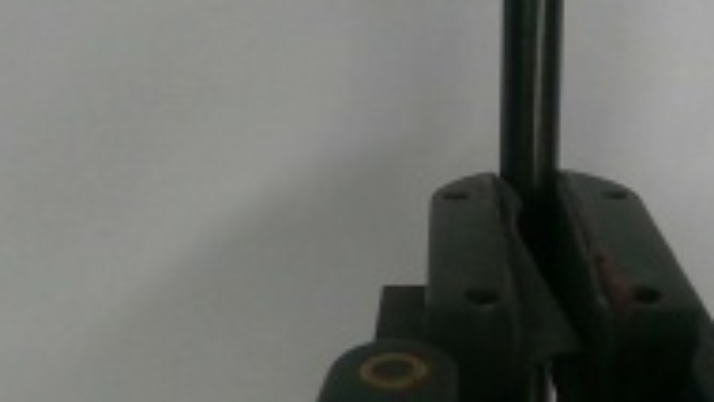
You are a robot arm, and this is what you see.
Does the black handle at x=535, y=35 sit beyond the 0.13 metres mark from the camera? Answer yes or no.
No.
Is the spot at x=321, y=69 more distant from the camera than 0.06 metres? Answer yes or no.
Yes.
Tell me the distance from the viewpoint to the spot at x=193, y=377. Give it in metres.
0.13
